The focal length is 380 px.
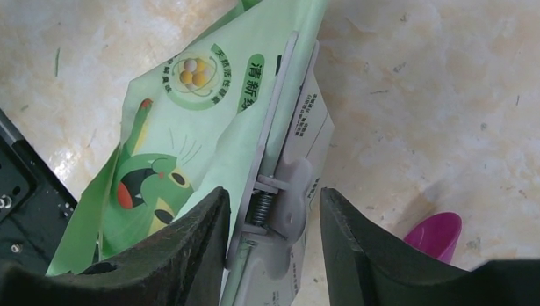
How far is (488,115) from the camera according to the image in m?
0.28

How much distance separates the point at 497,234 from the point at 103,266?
1.016ft

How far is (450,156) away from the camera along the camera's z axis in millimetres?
295

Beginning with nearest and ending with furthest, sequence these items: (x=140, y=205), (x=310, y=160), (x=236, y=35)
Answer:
(x=310, y=160), (x=236, y=35), (x=140, y=205)

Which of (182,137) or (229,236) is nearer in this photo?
(229,236)

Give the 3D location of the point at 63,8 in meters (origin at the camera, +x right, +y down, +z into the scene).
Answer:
(-0.191, -0.134, 0.353)

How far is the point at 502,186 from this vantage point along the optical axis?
0.29 meters

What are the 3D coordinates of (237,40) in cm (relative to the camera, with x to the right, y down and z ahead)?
(-1.7, -5.9, 19.9)

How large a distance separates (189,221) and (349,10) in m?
0.24

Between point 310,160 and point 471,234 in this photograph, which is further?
point 471,234

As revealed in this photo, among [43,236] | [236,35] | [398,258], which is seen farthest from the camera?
[43,236]

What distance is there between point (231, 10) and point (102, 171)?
0.16 meters

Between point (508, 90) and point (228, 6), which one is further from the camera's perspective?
point (228, 6)

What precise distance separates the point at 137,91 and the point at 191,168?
55 mm

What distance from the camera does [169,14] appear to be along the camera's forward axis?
33.0 centimetres

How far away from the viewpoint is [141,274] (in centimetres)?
6.8

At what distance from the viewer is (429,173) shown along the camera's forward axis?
0.30 m

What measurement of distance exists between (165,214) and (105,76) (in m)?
0.19

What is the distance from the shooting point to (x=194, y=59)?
0.20m

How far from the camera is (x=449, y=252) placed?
9.85 inches

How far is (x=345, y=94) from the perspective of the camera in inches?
12.04

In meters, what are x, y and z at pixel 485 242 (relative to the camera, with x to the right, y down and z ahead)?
(0.174, 0.072, 0.299)

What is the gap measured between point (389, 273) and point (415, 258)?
0.02 meters
